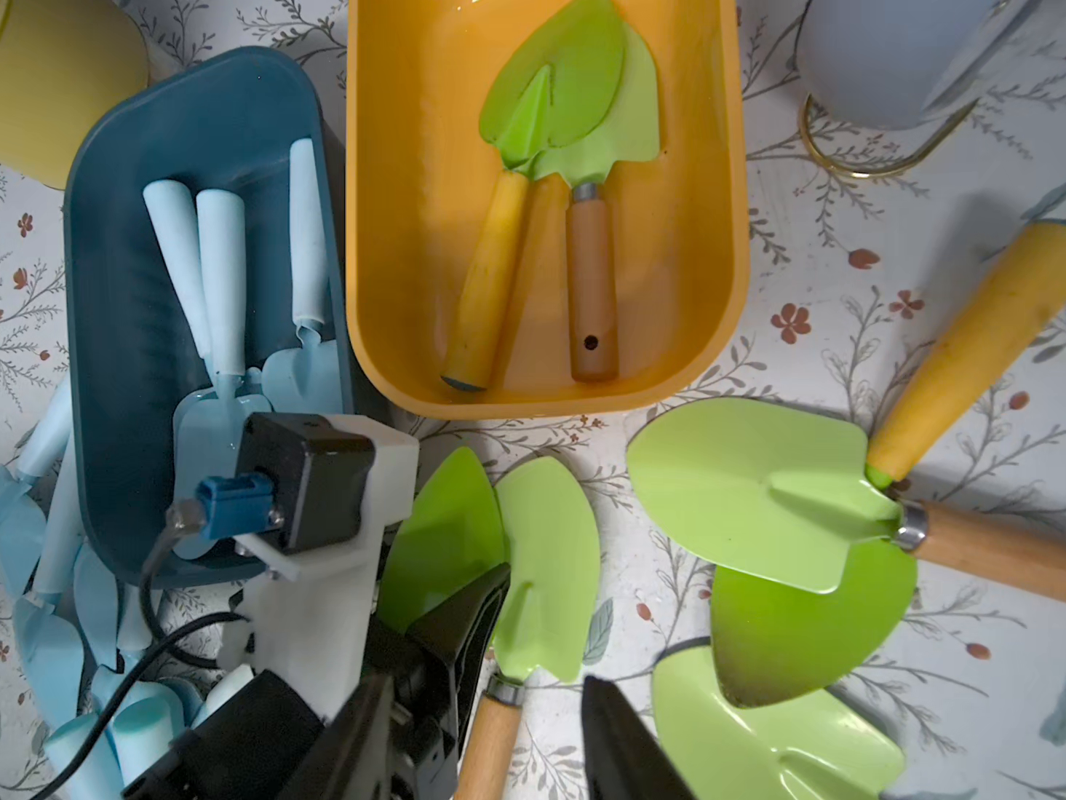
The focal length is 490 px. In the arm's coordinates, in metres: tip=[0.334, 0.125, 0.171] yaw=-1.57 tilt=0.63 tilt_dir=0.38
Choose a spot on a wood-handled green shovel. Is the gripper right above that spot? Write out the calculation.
Wood-handled green shovel: pixel (550, 558)
Spot straight below the gripper: (577, 577)
Offset right in the image ≈ -0.013 m
Offset up in the image ≈ 0.008 m
Image right, in the arm's axes = (cos(yaw), sin(yaw)) = (cos(-1.57), sin(-1.57)) = (0.001, -1.000)
Image up, in the arm's axes = (-sin(yaw), cos(yaw)) = (1.000, 0.001)
Move = offset right · image right + offset up · image up = -0.013 · (0.001, -1.000) + 0.008 · (1.000, 0.001) = (0.008, 0.013) m
Target = tip + move = (0.334, 0.125) + (0.008, 0.013) = (0.342, 0.138) m
Length of the move = √(0.008² + 0.013²) = 0.015 m
Lined up (within 0.02 m)? 0.015 < 0.02, so yes
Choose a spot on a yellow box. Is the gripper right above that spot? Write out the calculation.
Yellow box: pixel (734, 287)
Spot straight below the gripper: (577, 577)
Offset right in the image ≈ 0.065 m
Offset up in the image ≈ 0.108 m
Image right, in the arm's axes = (cos(yaw), sin(yaw)) = (cos(-1.57), sin(-1.57)) = (0.001, -1.000)
Image up, in the arm's axes = (-sin(yaw), cos(yaw)) = (1.000, 0.001)
Move = offset right · image right + offset up · image up = 0.065 · (0.001, -1.000) + 0.108 · (1.000, 0.001) = (0.108, -0.065) m
Target = tip + move = (0.334, 0.125) + (0.108, -0.065) = (0.442, 0.060) m
Length of the move = √(0.108² + (-0.065)²) = 0.126 m
Lined up (within 0.02 m)? 0.126 ≥ 0.02, so no
